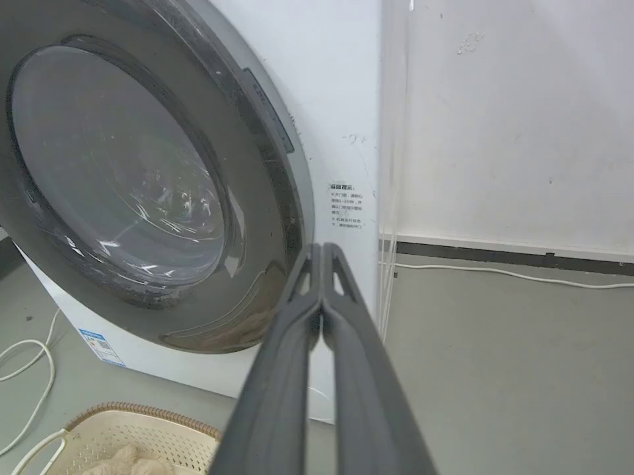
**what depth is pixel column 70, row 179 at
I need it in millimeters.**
The depth is 442 mm.

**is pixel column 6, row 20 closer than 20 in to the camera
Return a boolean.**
True

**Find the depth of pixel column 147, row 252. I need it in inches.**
Around 19.1 in.

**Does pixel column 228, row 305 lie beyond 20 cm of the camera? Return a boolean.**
True

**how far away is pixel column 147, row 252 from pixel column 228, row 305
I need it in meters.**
Just about 0.193 m.

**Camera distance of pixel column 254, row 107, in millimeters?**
Its depth is about 234 mm.

